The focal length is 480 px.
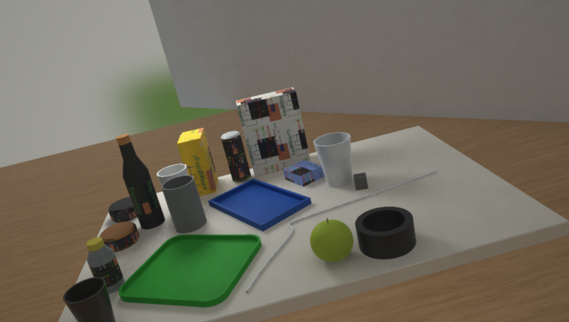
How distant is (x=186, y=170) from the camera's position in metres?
1.176

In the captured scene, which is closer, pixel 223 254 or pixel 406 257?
pixel 406 257

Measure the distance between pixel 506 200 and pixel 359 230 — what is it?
0.311 m

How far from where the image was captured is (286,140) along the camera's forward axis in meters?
1.294

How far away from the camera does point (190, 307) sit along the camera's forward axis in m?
0.827

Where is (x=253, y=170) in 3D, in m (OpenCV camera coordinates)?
(-0.086, 0.027, 1.312)

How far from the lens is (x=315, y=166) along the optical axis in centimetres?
121.5

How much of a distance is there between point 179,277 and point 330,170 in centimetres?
42.2

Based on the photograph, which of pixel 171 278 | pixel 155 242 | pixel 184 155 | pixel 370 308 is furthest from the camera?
pixel 370 308

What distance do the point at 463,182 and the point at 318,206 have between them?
1.044 ft

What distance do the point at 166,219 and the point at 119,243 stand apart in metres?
0.144

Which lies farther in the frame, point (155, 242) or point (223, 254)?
point (155, 242)

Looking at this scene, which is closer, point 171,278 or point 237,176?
point 171,278

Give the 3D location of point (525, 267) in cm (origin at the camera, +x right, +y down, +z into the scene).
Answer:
(97.1, 43.1, 192.8)

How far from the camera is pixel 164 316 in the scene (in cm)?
82.0

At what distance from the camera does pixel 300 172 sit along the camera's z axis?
3.949 ft

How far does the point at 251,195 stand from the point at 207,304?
0.420 m

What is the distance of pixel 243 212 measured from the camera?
1.122 meters

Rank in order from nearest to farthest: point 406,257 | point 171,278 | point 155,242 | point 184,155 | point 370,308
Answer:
point 406,257 → point 171,278 → point 155,242 → point 184,155 → point 370,308

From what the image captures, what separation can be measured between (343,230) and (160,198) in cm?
65.6

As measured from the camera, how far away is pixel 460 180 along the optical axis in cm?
104.6

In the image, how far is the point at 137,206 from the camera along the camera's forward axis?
1.134m

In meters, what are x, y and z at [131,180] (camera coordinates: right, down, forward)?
(-0.355, 0.046, 1.108)
